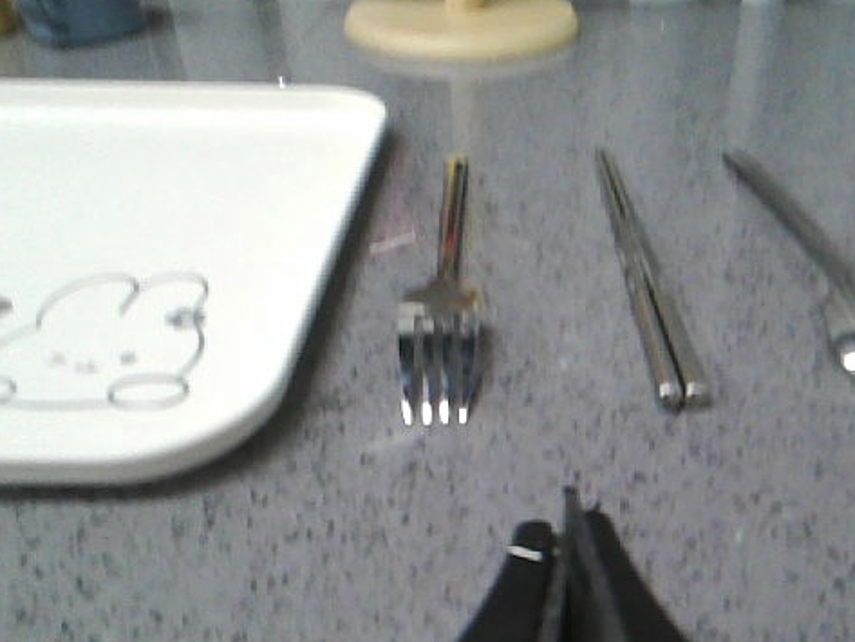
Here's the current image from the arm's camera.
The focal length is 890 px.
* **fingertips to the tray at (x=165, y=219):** 270 millimetres
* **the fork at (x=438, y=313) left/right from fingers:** 36 millimetres to the left
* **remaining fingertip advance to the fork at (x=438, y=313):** 137 millimetres
